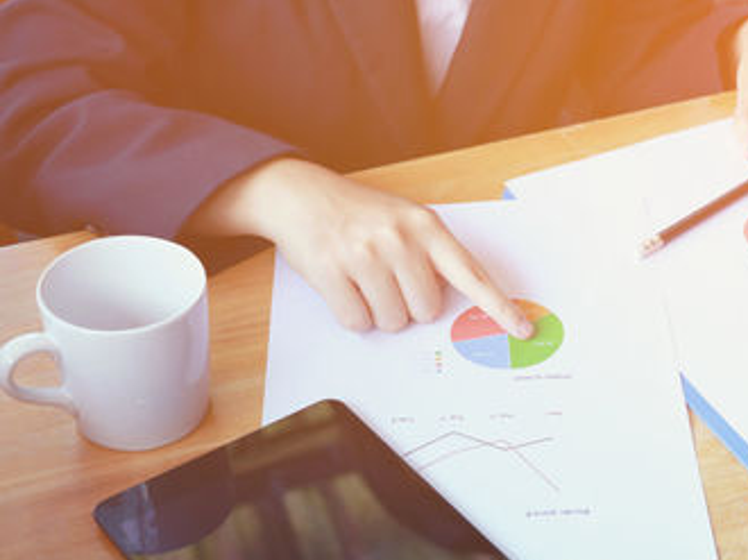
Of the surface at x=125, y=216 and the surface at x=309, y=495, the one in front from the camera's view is the surface at x=309, y=495.
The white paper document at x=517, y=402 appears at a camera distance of 32 in.
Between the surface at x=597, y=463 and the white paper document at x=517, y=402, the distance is 2 in.
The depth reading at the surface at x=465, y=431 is 32 in.
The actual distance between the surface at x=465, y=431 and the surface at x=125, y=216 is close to 10 in.
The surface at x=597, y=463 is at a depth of 31 in.
